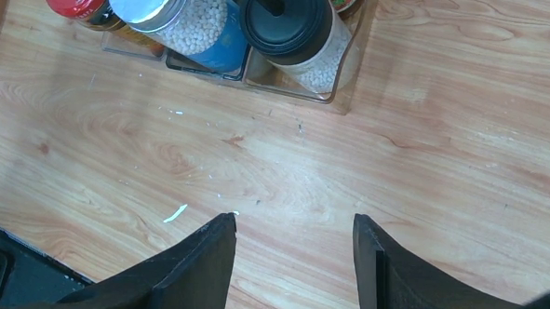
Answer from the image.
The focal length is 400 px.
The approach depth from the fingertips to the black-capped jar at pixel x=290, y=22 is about 0.164 metres.
